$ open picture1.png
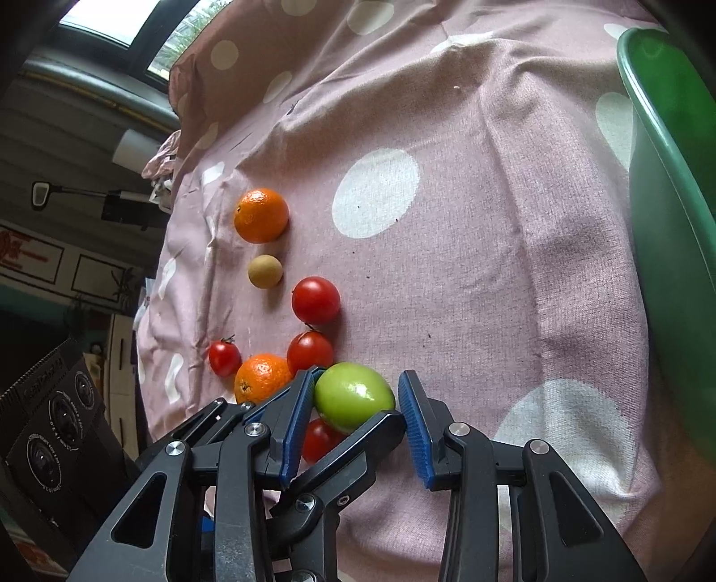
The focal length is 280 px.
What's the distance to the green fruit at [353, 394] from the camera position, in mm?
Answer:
110 millimeters
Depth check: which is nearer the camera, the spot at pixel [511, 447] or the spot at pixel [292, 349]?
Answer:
the spot at pixel [511, 447]
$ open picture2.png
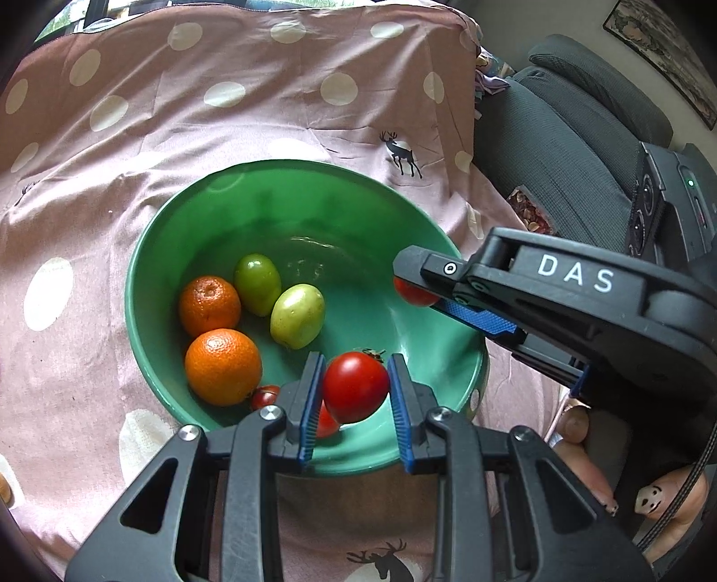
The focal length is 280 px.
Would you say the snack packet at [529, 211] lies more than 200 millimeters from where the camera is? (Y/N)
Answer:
Y
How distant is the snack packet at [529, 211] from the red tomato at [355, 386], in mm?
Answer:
535 millimeters
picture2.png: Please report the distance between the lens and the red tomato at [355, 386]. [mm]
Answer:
104 millimeters
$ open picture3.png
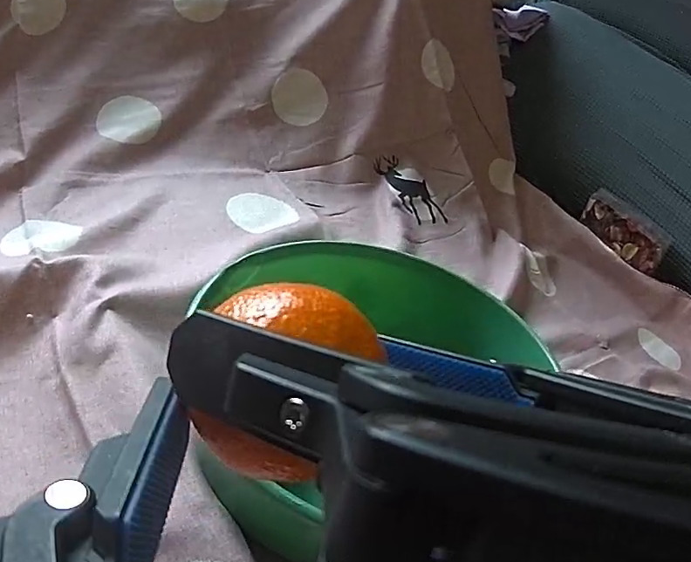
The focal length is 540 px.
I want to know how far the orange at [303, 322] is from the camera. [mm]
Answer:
115 millimeters
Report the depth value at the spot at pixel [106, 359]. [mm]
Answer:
269 millimeters
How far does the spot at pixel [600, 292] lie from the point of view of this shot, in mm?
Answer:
618 millimeters
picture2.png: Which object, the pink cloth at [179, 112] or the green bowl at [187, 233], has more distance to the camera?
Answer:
the pink cloth
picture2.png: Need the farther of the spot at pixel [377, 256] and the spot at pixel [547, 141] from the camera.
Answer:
the spot at pixel [547, 141]
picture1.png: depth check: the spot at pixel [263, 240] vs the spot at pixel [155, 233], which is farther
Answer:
the spot at pixel [155, 233]
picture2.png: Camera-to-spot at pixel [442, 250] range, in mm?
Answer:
196 millimeters
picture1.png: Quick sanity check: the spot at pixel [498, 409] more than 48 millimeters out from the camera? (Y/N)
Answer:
Y
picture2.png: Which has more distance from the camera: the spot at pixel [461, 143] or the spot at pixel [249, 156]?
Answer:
the spot at pixel [461, 143]
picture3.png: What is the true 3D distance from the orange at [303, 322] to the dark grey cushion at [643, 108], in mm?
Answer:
794 millimeters
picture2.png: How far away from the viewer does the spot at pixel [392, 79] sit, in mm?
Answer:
393 millimeters
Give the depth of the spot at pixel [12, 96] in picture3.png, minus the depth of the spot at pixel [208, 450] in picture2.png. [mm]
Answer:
369 millimeters
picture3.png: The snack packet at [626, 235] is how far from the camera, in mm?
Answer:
623 millimeters
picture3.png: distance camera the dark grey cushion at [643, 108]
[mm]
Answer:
698 millimeters
